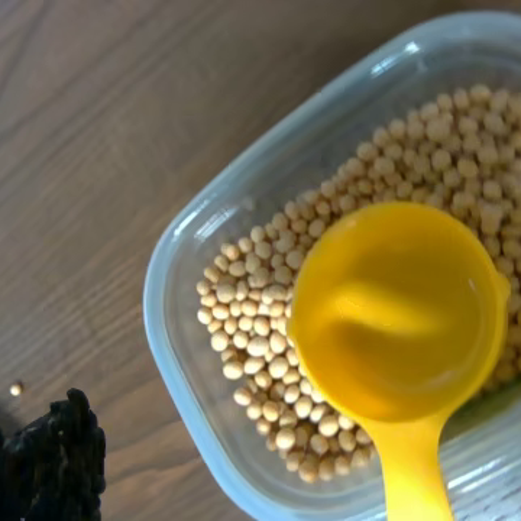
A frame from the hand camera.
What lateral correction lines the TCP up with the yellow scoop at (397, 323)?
25 mm to the right.
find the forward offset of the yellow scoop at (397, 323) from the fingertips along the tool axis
53 mm.
